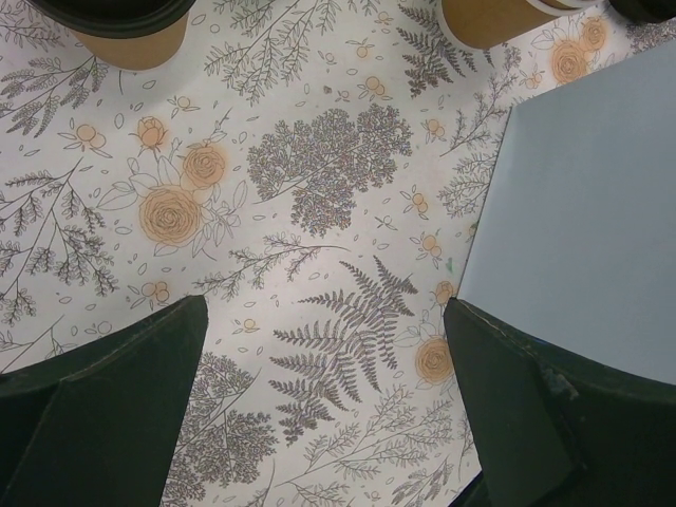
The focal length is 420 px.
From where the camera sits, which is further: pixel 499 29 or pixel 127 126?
pixel 499 29

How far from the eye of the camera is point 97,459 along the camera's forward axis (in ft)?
0.266

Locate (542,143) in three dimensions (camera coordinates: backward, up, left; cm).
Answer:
(-30.3, 8.4, -15.7)

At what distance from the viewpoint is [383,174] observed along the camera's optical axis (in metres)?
0.323

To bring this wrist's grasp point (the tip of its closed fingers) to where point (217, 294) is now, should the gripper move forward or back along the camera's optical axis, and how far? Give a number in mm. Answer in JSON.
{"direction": "forward", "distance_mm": 142}

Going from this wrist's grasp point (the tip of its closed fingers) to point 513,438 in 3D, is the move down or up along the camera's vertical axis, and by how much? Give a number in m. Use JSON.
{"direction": "down", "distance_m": 0.024}

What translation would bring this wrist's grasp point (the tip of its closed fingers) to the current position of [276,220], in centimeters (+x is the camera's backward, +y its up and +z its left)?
(-15.1, 4.5, 3.7)

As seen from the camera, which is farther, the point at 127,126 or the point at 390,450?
the point at 390,450

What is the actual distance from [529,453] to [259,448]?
25.9 cm

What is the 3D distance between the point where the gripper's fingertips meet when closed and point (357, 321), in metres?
0.179

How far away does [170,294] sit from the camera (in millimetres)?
282

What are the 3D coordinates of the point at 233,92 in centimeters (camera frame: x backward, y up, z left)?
(-28.6, 11.4, 6.6)

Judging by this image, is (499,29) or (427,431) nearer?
(499,29)

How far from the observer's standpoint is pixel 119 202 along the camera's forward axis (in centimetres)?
26.9

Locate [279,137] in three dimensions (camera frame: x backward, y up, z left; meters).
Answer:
(-0.297, 0.086, 0.036)

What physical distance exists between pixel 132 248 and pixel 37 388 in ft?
0.730

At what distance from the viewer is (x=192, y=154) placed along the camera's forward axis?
280mm

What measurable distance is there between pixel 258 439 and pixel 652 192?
11.47 inches

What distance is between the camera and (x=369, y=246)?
1.059 ft

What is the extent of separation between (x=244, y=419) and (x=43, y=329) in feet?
0.479

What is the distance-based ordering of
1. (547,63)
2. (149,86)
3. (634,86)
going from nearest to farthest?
(634,86) → (149,86) → (547,63)

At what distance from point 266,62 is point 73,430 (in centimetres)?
27.5

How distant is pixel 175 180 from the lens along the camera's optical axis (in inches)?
10.95

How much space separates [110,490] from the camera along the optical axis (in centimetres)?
8.6

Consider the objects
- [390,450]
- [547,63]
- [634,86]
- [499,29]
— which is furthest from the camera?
[547,63]

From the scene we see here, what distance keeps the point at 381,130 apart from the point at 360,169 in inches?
1.39

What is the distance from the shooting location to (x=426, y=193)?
33.5 centimetres
